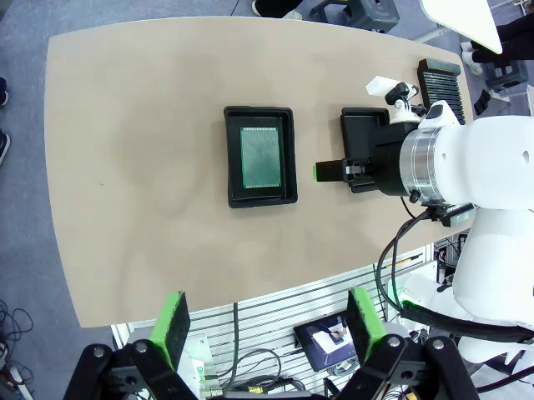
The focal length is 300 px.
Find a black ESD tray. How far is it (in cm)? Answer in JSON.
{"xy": [239, 117], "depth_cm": 56.9}
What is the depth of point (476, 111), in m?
2.178
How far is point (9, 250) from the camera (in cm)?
108.7
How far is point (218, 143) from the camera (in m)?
0.560
